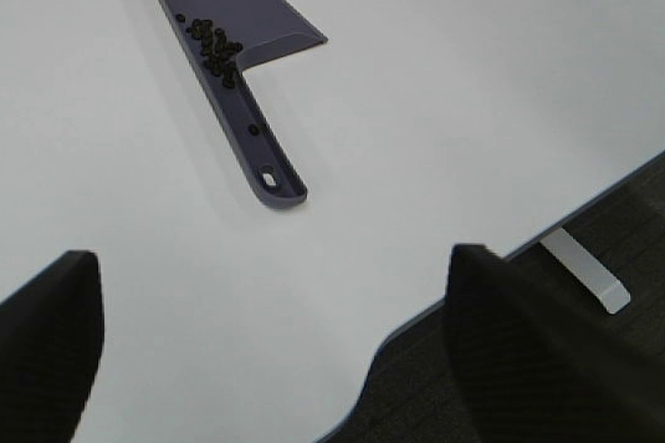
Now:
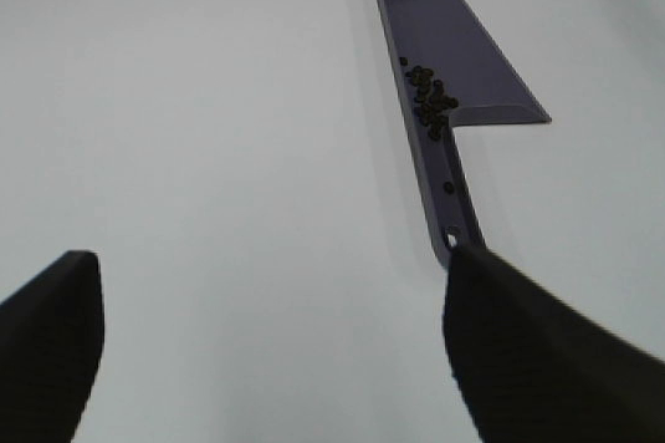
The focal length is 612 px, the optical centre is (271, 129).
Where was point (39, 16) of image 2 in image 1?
out of view
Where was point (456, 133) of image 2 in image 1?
[247, 76]
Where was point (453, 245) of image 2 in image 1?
[271, 184]
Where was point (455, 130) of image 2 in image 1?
[245, 72]
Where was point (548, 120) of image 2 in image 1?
[325, 39]
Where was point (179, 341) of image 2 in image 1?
hidden
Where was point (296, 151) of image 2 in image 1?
[95, 139]
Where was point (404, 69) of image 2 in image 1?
[183, 25]
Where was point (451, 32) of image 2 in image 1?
out of view
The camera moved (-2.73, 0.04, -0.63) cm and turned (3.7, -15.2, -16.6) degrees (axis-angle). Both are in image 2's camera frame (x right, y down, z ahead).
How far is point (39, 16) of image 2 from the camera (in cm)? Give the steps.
In image 1: out of view, so can't triangulate
Depth ≈ 55.8 cm
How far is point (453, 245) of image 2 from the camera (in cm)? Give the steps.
In image 1: (271, 184)
Lens distortion: small
Without the rotation = (271, 184) rotated by (-3.7, 15.2, 16.6) degrees = (413, 248)
Shift in x = 413 - 453 = -40 px
Pixels from centre = 413 - 271 = 142 px
Depth = (focal length * move right - pixels from centre * move ahead) / shift = (612 * (-2.73) - 142 * (-0.63)) / (-40) = (-1670.76 - (-89.46)) / (-40) = -1581.3 / (-40) = 39.5 cm
